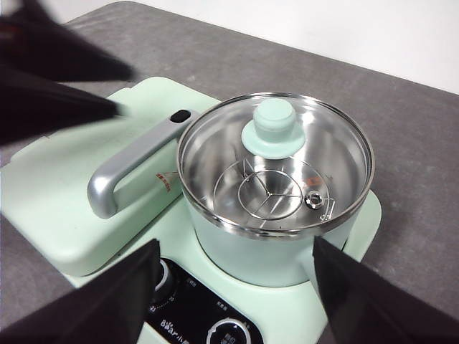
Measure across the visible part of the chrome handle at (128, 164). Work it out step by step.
Real size ≈ 11.0 cm
Endpoints: (92, 208), (167, 118)
Size in pixels = √((167 - 92)² + (208 - 118)²) = 117 px
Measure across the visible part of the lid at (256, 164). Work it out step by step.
Real size ≈ 15.0 cm
Endpoints: (178, 164), (373, 164)
Size in pixels = 373 - 178 = 195 px
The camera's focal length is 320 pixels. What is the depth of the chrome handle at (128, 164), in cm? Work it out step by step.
Depth = focal length × real size / size in pixels = 320 × 11.0 / 117 = 30.1 cm
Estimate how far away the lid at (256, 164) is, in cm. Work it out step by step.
Depth = focal length × real size / size in pixels = 320 × 15.0 / 195 = 24.6 cm
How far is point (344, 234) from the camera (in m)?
0.25
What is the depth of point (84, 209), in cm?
29.7
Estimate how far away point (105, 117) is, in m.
0.18
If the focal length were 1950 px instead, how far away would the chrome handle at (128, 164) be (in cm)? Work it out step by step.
Depth = focal length × real size / size in pixels = 1950 × 11.0 / 117 = 183.3 cm
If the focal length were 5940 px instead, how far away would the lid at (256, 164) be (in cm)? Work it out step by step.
Depth = focal length × real size / size in pixels = 5940 × 15.0 / 195 = 456.9 cm
